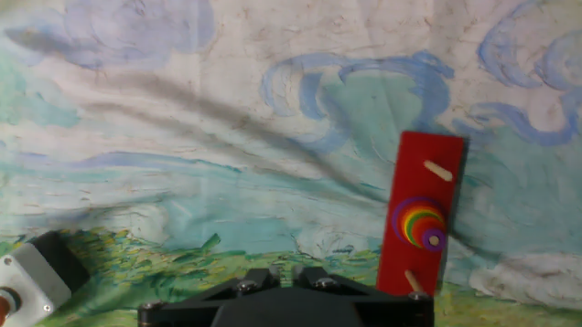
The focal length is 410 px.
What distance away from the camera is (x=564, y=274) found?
1.408 ft

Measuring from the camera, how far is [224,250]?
44.8 centimetres

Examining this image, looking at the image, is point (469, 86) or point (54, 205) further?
point (54, 205)

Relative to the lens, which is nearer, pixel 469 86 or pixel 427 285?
pixel 469 86

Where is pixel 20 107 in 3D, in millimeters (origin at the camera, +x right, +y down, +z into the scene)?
(-279, -58, 429)

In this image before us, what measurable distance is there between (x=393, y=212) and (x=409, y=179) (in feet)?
0.12

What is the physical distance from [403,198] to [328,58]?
158 mm

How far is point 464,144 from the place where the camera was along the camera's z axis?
41.0 centimetres

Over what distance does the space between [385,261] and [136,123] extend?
29.2 cm

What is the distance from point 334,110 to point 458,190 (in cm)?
15.1

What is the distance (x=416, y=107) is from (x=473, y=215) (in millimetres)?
127

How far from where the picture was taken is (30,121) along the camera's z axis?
1.417ft

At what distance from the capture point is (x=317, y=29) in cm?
39.7

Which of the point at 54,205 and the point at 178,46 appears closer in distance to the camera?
the point at 178,46

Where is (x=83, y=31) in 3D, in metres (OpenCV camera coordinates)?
(-0.204, -0.130, 0.410)

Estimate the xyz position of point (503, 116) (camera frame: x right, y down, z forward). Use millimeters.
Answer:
(207, -46, 403)

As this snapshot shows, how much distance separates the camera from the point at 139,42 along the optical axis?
1.343ft

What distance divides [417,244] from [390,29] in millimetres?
203

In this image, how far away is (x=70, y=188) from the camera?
0.44m

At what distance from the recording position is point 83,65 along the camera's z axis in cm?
41.7

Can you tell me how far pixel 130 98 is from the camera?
1.378 feet
